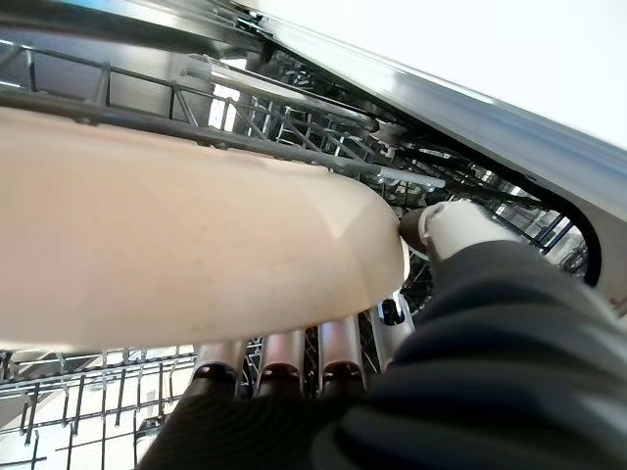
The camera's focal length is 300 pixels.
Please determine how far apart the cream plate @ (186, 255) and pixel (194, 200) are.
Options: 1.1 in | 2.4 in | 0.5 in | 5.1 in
0.5 in
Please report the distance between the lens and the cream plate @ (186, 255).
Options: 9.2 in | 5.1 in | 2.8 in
2.8 in
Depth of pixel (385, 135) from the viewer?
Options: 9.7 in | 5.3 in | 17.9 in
9.7 in
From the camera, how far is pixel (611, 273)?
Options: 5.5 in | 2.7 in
5.5 in
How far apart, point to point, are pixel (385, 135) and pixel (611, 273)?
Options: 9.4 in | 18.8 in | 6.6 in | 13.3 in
6.6 in
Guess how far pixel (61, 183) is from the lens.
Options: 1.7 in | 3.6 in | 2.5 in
2.5 in
